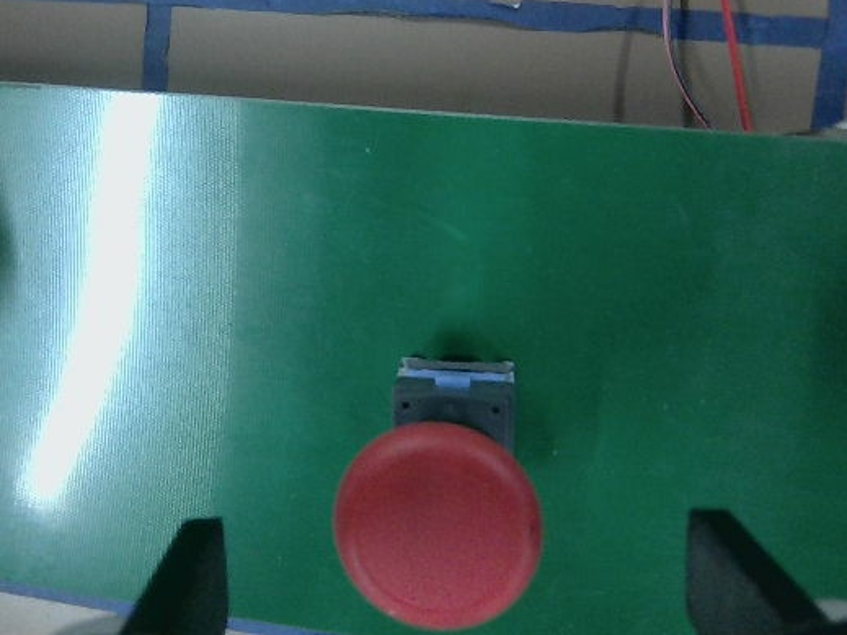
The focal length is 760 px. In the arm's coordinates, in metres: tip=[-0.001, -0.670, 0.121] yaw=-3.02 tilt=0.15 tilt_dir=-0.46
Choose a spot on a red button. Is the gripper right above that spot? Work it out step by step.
Red button: at (436, 513)
Where the gripper would land: (451, 523)
Offset right in the picture ≈ -0.003 m
Offset up in the picture ≈ 0.001 m
Picture right, in the arm's axes = (cos(yaw), sin(yaw)) = (cos(-3.02), sin(-3.02)) = (-0.993, -0.121)
Picture up, in the arm's axes = (-sin(yaw), cos(yaw)) = (0.121, -0.993)
Move = offset right × picture right + offset up × picture up = -0.003 × (-0.993, -0.121) + 0.001 × (0.121, -0.993) = (0.003, -0.001) m
New position = tip + move = (-0.001, -0.670) + (0.003, -0.001) = (0.002, -0.671) m
Length of the move = √(0.003² + (-0.001)²) = 0.003 m
Lined up (within 0.02 m)? 0.003 < 0.02, so yes
